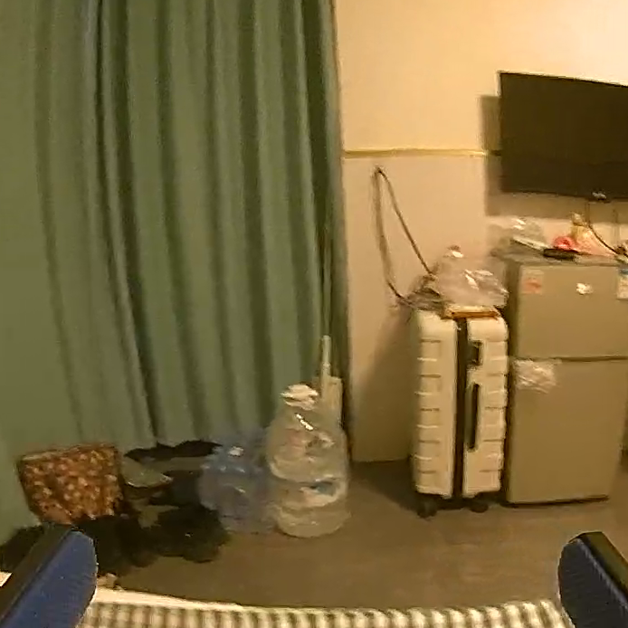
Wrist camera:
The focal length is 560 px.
Q: Camera distance of the white bottle at pixel (308, 462)? Roughly is fine.
A: roughly 1.6 m
Q: Before I pick it up, is the white bottle at pixel (308, 462) wider than 0.36 m?
A: no
Q: How long is the white bottle at pixel (308, 462), as best you can tell? Roughly is fine.
A: roughly 0.5 m
